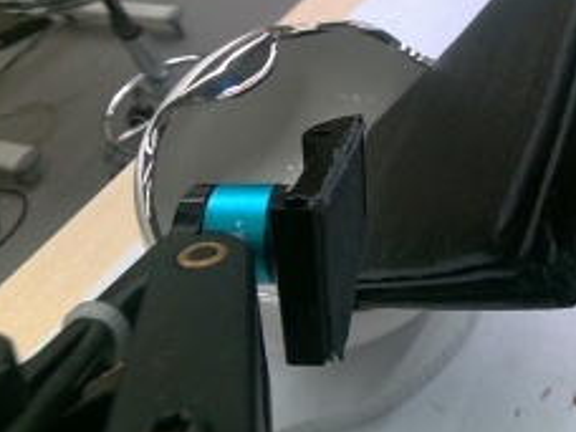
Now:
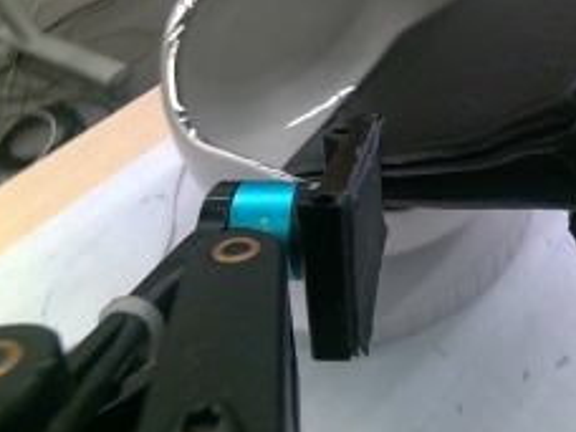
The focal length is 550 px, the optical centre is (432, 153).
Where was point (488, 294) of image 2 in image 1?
[470, 345]
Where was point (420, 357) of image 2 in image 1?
[422, 418]
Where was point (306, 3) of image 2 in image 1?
[254, 111]
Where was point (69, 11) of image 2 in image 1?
out of view
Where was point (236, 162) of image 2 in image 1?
hidden
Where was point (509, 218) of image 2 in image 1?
hidden
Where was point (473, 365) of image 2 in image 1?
[470, 414]
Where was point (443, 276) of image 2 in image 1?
[427, 339]
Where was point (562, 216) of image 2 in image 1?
hidden
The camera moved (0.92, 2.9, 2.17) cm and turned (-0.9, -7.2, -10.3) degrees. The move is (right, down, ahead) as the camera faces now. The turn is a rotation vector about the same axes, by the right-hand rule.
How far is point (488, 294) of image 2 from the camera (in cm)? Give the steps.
Match in image 1: (470, 345)
Lens distortion: small
With the camera's turn undone = (470, 345) rotated by (0.9, 7.2, 10.3) degrees = (505, 348)
Parallax in y = 348 − 294 = 54 px
Pixels from centre = 348 − 153 = 195 px
Depth = (focal length × move down − pixels from centre × move ahead) ÷ parallax = (550 × 2.9 − 195 × 2.17) ÷ 54 = (1595 − 423.15) ÷ 54 = 1171.85 ÷ 54 = 21.7 cm
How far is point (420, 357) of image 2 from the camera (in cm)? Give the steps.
Match in image 1: (422, 418)
Lens distortion: small
With the camera's turn undone = (422, 418) rotated by (0.9, 7.2, 10.3) degrees = (444, 408)
Parallax in y = 408 − 357 = 51 px
Pixels from centre = 408 − 153 = 255 px
Depth = (focal length × move down − pixels from centre × move ahead) ÷ parallax = (550 × 2.9 − 255 × 2.17) ÷ 51 = (1595 − 553.35) ÷ 51 = 1041.65 ÷ 51 = 20.4 cm
